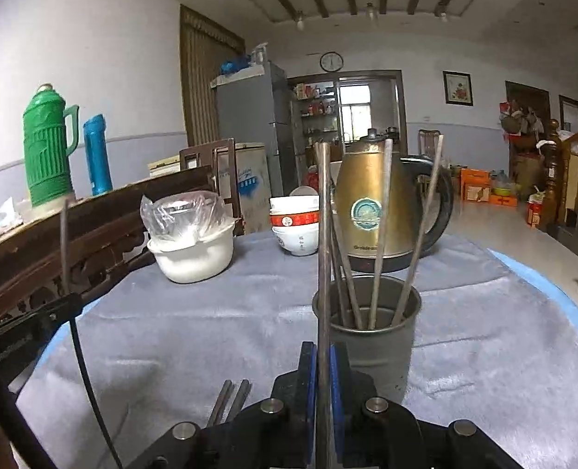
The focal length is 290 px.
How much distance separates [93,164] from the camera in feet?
2.073

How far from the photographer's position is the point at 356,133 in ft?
15.177

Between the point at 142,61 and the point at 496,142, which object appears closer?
the point at 142,61

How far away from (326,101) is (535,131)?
3.699 m

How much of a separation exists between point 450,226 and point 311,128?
114.95 inches

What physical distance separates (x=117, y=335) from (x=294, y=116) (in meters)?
3.650

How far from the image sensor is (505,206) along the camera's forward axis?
312.5cm

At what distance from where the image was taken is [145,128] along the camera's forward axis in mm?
1903

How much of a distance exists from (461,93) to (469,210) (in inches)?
85.51

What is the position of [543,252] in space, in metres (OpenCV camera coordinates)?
(2.116, 0.059, 1.682)

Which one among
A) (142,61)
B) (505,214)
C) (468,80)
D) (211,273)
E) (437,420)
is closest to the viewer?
(437,420)

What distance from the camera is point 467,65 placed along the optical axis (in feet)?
11.048

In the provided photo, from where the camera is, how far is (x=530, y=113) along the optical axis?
10.638 feet

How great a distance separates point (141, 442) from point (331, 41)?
503.1 cm

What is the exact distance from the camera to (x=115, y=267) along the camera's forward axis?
0.587 metres

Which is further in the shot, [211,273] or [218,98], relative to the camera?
[218,98]

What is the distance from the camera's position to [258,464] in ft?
0.165

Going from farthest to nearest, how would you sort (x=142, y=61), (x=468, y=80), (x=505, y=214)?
(x=468, y=80) → (x=505, y=214) → (x=142, y=61)

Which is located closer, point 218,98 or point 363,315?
point 363,315

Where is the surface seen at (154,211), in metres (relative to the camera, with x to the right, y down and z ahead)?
(-0.247, -0.049, 0.482)

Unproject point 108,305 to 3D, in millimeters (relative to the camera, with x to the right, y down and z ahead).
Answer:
(-355, 122, 461)

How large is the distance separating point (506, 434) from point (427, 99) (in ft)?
15.678

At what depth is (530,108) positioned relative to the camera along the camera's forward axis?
3206 millimetres
